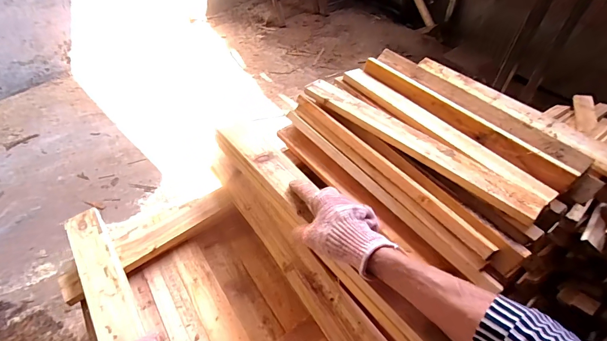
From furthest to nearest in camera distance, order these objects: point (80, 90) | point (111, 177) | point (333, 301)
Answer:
point (80, 90)
point (111, 177)
point (333, 301)

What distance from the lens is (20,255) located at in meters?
1.568

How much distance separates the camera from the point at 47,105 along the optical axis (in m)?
2.281

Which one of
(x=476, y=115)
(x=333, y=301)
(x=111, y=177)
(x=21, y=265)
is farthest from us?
(x=111, y=177)

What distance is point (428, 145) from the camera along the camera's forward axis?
2.019 feet

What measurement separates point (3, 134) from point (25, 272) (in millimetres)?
1060

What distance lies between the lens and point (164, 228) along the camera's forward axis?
2.035 ft

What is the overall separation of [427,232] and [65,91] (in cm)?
274.1

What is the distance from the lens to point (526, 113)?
0.729m

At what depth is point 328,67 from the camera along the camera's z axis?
9.177ft

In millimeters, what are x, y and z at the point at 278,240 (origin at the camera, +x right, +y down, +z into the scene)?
(-40, 113, 542)

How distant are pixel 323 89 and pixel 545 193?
0.468 metres

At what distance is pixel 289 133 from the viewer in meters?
0.760

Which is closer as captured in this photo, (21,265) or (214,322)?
(214,322)

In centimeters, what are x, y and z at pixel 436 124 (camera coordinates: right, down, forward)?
(27.6, -9.5, 69.9)

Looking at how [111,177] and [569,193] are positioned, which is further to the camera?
[111,177]

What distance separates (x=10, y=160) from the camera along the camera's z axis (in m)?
1.967

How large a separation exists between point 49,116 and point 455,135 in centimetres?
252.9

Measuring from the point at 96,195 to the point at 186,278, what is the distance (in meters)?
1.543

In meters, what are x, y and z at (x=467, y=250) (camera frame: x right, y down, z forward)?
(0.243, 0.118, 0.497)

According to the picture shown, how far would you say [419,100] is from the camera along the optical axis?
0.751m

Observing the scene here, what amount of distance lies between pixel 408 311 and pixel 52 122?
2.540 metres
